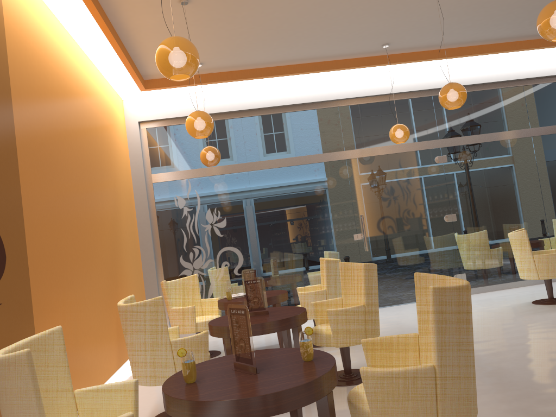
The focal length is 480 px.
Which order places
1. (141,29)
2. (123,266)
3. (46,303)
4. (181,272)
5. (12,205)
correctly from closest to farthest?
(12,205)
(46,303)
(141,29)
(123,266)
(181,272)

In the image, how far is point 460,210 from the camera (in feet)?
26.5

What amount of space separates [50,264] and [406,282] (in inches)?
223

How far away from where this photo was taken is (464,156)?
8.16 metres

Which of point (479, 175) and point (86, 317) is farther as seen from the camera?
point (479, 175)

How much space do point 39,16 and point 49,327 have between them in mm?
2822

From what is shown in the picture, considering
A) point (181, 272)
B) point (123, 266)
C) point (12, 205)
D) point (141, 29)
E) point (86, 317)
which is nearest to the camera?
point (12, 205)

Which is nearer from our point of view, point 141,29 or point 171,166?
point 141,29

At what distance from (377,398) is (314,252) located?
18.6 ft

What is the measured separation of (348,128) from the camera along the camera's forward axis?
8041mm

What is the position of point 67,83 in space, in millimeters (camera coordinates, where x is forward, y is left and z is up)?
(4996, 2188, 1293)

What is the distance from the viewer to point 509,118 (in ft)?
27.2

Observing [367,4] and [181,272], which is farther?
[181,272]

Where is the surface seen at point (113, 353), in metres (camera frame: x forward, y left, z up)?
(5.40, 1.84, -1.63)

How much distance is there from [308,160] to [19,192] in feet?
16.6

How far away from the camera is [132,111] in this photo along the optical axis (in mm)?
7702

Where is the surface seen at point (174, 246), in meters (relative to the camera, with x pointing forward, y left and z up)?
(7.67, 1.66, -0.61)

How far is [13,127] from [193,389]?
254 centimetres

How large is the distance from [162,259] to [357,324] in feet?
14.4

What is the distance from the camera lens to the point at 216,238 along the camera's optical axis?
25.4ft

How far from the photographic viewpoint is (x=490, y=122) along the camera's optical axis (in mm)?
8246

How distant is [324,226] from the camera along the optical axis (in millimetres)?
7883

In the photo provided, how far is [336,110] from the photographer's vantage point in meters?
8.05
